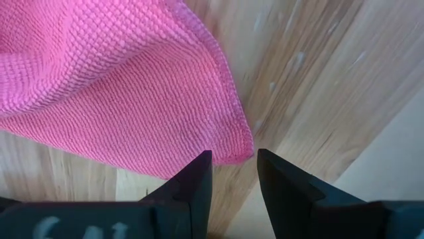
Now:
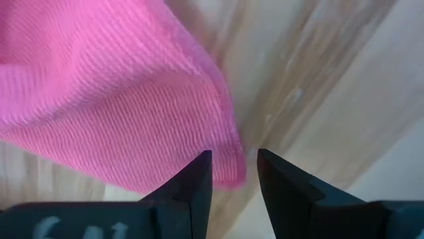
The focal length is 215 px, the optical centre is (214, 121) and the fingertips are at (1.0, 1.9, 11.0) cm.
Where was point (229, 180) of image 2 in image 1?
[236, 155]
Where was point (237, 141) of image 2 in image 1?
[241, 114]
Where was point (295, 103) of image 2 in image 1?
[298, 68]
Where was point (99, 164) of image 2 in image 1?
[107, 149]
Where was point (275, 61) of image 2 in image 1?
[274, 21]
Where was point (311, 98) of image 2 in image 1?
[313, 61]
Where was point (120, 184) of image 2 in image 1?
[130, 167]
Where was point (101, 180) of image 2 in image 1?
[110, 165]
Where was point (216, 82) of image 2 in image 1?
[213, 52]
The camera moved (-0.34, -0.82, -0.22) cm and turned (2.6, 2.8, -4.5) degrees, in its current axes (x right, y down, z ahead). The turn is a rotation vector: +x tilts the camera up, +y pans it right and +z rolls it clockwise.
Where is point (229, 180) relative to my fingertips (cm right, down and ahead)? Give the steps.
Same point in image 1: (236, 155)
Lens distortion: small
Without the rotation = (236, 155) rotated by (-2.6, -2.8, 4.5) degrees = (222, 166)
Shift in y = 166 - 180 = -14 px
Pixels from centre = 166 - 121 = 45 px
Depth = (focal length * move down - pixels from centre * move ahead) / shift = (215 * (-0.82) - 45 * (-0.22)) / (-14) = (-176.3 - (-9.9)) / (-14) = -166.4 / (-14) = 11.9 cm
Right of the camera = (x - centre x) * depth / focal length = (229 - 214) * 11.9 / 215 = 0.8 cm
Down from the camera = (y - centre y) * depth / focal length = (180 - 121) * 11.9 / 215 = 3.3 cm
Offset = (right, down, depth) - fingertips = (0.8, 3.3, 11.9) - (1.0, 1.9, 11.0) = (-0.2, 1.4, 0.9) cm
Would the fingertips close on that exact spot? maybe
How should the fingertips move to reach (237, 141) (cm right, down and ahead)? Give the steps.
Same point in image 1: (241, 114)
Lens distortion: small
Without the rotation = (241, 114) rotated by (-2.6, -2.8, 4.5) degrees = (230, 125)
Shift in y = 125 - 141 = -16 px
Pixels from centre = 125 - 121 = 4 px
Depth = (focal length * move down - pixels from centre * move ahead) / shift = (215 * (-0.82) - 4 * (-0.22)) / (-16) = (-176.3 - (-0.88)) / (-16) = -175.42 / (-16) = 11.0 cm
Right of the camera = (x - centre x) * depth / focal length = (237 - 214) * 11.0 / 215 = 1.2 cm
Down from the camera = (y - centre y) * depth / focal length = (141 - 121) * 11.0 / 215 = 1.0 cm
Offset = (right, down, depth) - fingertips = (1.2, 1.0, 11.0) - (1.0, 1.9, 11.0) = (0.2, -0.9, 0.0) cm
Would the fingertips close on that exact spot? yes
